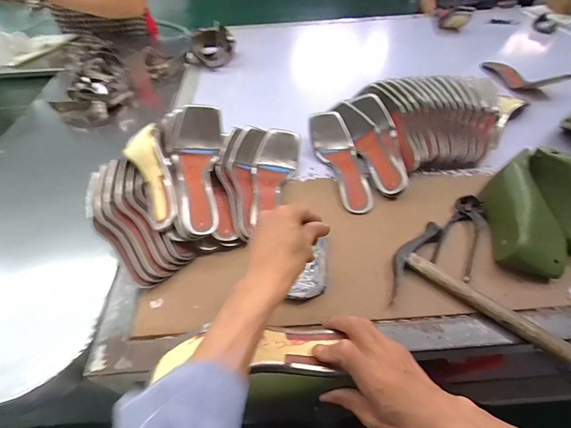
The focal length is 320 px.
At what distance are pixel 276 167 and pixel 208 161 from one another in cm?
13.1

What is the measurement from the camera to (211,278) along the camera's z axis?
1.543 ft

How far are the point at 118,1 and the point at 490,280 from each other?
4.463ft

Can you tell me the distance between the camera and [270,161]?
1.994ft

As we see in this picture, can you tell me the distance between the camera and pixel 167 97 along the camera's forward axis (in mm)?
1012

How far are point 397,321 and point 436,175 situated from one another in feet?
1.023

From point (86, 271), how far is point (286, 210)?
0.894 meters

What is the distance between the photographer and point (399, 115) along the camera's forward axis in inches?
25.39

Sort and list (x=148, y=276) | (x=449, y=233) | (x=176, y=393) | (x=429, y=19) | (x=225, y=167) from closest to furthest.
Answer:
(x=176, y=393)
(x=148, y=276)
(x=449, y=233)
(x=225, y=167)
(x=429, y=19)

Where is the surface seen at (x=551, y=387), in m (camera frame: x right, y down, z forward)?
(0.548, 0.358, 0.653)

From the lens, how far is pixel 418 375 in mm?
310

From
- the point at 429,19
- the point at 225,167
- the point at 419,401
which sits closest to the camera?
the point at 419,401

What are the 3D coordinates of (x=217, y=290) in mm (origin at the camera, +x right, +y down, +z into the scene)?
(-98, 110, 457)

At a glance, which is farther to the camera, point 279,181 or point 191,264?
point 279,181

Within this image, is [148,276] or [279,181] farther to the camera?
[279,181]

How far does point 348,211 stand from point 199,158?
0.275 meters

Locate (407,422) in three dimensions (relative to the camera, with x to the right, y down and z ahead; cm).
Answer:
(11.0, 18.7, 28.4)

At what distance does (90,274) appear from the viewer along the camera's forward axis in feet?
3.185

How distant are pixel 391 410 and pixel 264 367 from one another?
0.122 meters

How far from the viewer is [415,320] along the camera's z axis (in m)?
0.418

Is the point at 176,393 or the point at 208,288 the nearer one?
the point at 176,393

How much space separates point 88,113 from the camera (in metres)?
0.782

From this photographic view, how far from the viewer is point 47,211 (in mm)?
883
